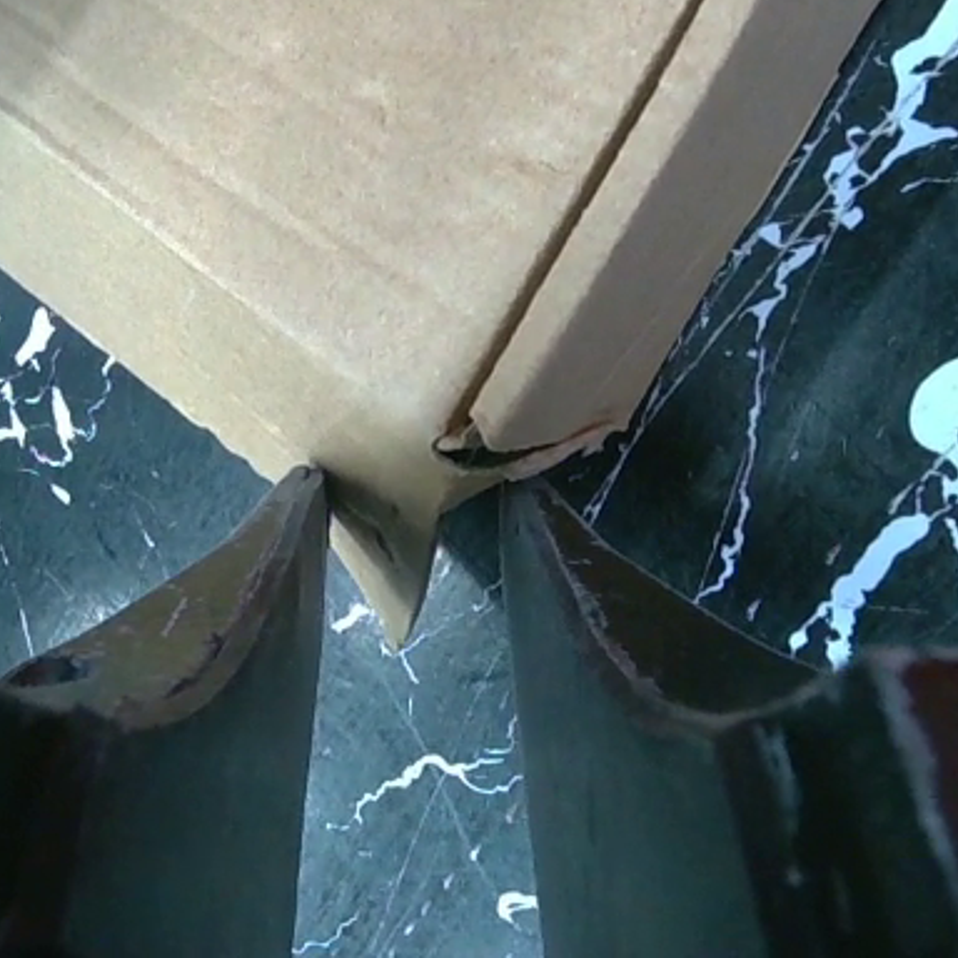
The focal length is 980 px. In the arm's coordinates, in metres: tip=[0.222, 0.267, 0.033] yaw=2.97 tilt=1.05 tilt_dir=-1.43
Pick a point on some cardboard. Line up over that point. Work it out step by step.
Cardboard: at (387, 148)
Spot straight below the gripper: (417, 497)
Gap right in the picture ≈ 0.015 m (measured parallel to the ground, though from here the point appears left of the landing spot)
Gap up in the picture ≈ 0.043 m
Picture right, in the arm's axes = (cos(yaw), sin(yaw)) = (cos(2.97), sin(2.97)) = (-0.985, 0.171)
Picture up, in the arm's axes = (-sin(yaw), cos(yaw)) = (-0.171, -0.985)
Move = gap right × picture right + gap up × picture up = 0.015 × (-0.985, 0.171) + 0.043 × (-0.171, -0.985) = (-0.022, -0.040) m
New position = tip + move = (0.222, 0.267) + (-0.022, -0.040) = (0.200, 0.227) m
Length of the move = √((-0.022)² + (-0.040)²) = 0.046 m
Already lined up (within 0.02 m)? 0.046 ≥ 0.02, so no
